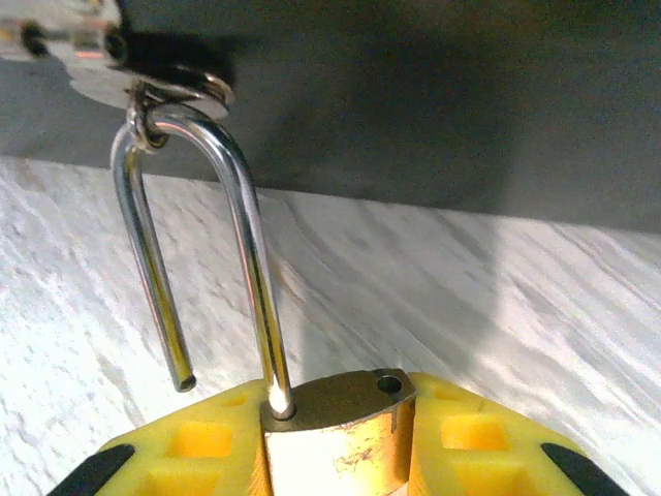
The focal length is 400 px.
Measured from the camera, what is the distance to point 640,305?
0.090 m

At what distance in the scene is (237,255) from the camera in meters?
0.112

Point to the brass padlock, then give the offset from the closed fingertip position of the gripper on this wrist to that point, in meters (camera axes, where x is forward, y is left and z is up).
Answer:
[333, 439], offset (-0.022, 0.001, 0.001)

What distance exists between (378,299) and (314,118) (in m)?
0.052

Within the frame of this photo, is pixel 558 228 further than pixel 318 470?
Yes

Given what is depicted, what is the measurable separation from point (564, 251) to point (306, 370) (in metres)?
0.070

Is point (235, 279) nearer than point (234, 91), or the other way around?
point (234, 91)

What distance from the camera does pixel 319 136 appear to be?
7.2 cm

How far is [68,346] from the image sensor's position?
0.391ft

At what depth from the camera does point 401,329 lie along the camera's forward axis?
3.95 inches

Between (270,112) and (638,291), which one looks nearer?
(270,112)

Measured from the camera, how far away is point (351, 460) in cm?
7.3

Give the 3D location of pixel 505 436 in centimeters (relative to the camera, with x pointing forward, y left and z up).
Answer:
(6.6, -2.9, -3.1)

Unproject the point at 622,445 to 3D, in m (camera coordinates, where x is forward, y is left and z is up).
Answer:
(0.087, -0.063, -0.043)

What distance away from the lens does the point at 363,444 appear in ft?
0.239

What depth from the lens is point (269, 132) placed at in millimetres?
74

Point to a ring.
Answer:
(135, 121)

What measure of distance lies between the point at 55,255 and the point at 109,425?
5.5cm

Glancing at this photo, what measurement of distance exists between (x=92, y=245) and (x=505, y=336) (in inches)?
4.71
